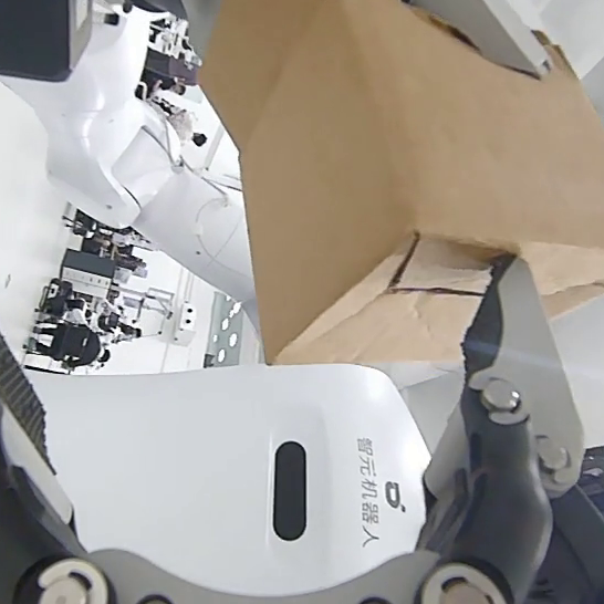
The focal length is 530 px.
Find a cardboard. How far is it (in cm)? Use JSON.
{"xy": [397, 157], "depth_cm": 11.0}
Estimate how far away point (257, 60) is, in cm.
16.1
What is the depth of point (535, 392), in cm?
9.1
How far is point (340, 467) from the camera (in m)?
0.396
